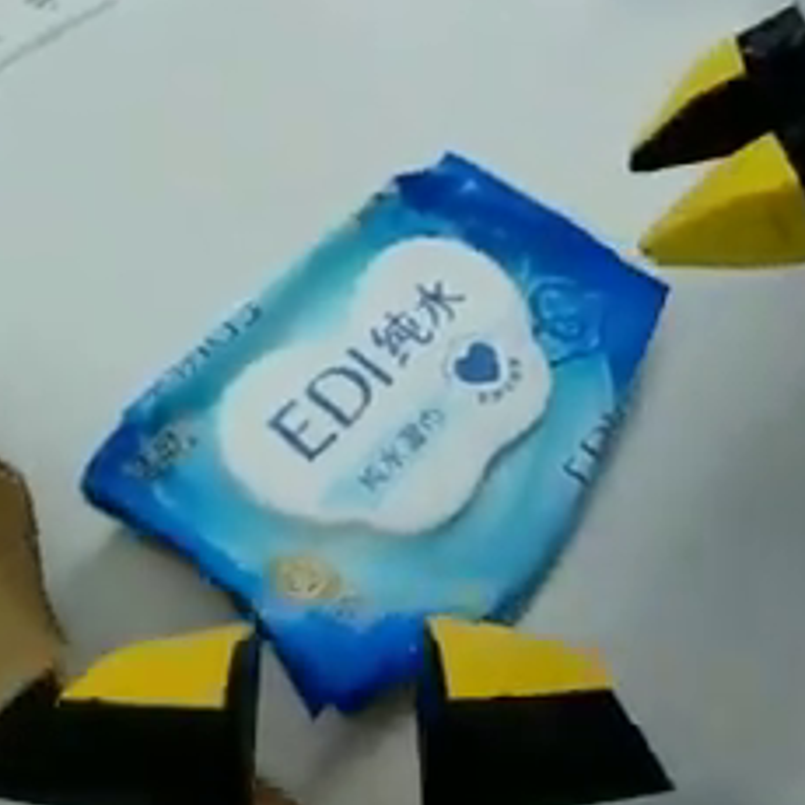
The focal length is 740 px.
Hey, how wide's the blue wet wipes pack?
0.116 m
